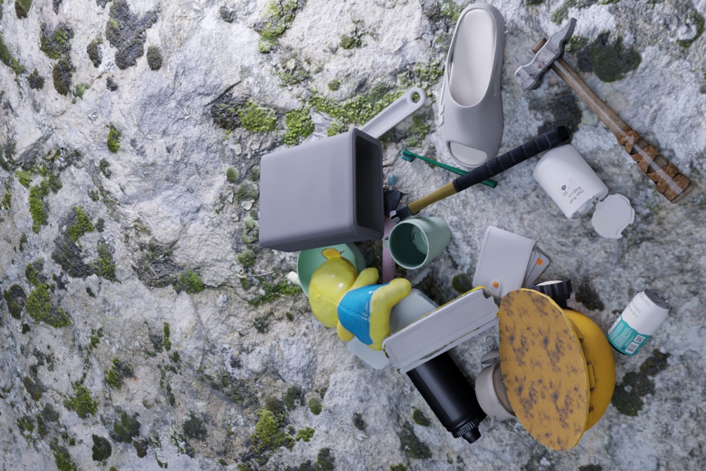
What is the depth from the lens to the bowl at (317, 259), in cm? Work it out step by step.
Edges: (297, 275), (359, 249)
Real size across the view ~ 13.4 cm
Apparent size = sqrt((359 - 297)**2 + (275 - 249)**2) = 67 px
Focal length ~ 600 px
Distance = focal length * real size / apparent size = 600 * 13.4 / 67 = 120.0 cm
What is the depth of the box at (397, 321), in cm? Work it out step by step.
Edges: (360, 360), (434, 301)
Real size across the view ~ 17.9 cm
Apparent size = sqrt((434 - 360)**2 + (360 - 301)**2) = 95 px
Distance = focal length * real size / apparent size = 600 * 17.9 / 95 = 113.1 cm
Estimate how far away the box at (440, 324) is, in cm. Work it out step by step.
Edges: (388, 358), (494, 301)
Real size across the view ~ 20.9 cm
Apparent size = sqrt((494 - 388)**2 + (358 - 301)**2) = 120 px
Distance = focal length * real size / apparent size = 600 * 20.9 / 120 = 104.5 cm
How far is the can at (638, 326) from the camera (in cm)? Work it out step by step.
Edges: (660, 295), (616, 350)
Real size across the view ~ 10.9 cm
Apparent size = sqrt((660 - 616)**2 + (350 - 295)**2) = 70 px
Distance = focal length * real size / apparent size = 600 * 10.9 / 70 = 93.4 cm
